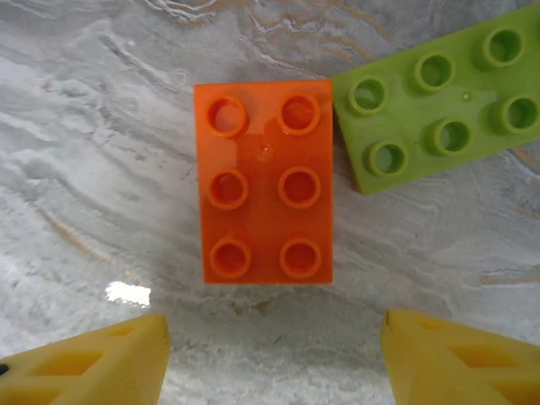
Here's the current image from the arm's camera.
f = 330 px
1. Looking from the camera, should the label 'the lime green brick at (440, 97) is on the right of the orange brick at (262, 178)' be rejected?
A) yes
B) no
B
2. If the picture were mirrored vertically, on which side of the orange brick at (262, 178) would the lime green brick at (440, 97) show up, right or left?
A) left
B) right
B
